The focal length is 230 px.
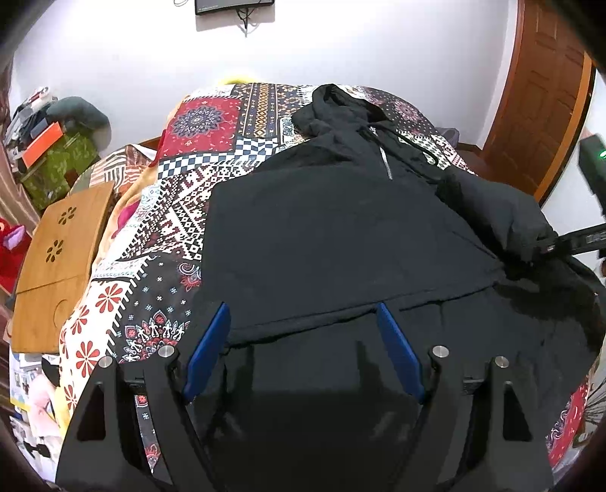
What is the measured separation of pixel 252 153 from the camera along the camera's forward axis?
397 millimetres

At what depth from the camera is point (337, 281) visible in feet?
0.70

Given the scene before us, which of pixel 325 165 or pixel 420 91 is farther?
pixel 420 91

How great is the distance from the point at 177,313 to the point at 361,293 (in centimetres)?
18.1

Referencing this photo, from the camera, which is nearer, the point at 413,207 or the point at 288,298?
the point at 288,298

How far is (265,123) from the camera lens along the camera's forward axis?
0.46 m

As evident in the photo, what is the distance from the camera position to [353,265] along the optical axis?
229 millimetres

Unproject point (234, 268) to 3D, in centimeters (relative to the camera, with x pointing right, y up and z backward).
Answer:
(-6.6, -2.4, -21.7)

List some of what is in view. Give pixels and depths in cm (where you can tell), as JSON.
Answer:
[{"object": "wooden lap table", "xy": [61, 257]}, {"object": "short silver zipper", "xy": [385, 159], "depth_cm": 33.5}, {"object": "wooden door", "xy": [538, 106]}, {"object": "patterned bedspread", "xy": [182, 212], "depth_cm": 32.7}, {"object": "black hooded jacket", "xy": [341, 227], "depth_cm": 25.9}, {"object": "cluttered green-covered stand", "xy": [57, 159]}]

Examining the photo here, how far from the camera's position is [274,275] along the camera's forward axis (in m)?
0.21

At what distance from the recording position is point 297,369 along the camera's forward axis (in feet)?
0.52

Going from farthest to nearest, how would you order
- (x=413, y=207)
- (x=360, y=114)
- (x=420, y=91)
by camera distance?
(x=420, y=91) → (x=360, y=114) → (x=413, y=207)

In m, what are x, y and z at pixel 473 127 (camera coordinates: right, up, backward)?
(1.538, 1.054, -1.491)

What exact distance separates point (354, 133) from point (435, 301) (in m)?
0.29

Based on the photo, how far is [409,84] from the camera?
46.51 inches

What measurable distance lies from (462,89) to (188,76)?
192.4 centimetres

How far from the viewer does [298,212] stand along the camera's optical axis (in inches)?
10.45

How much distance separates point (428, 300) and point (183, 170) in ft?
1.40
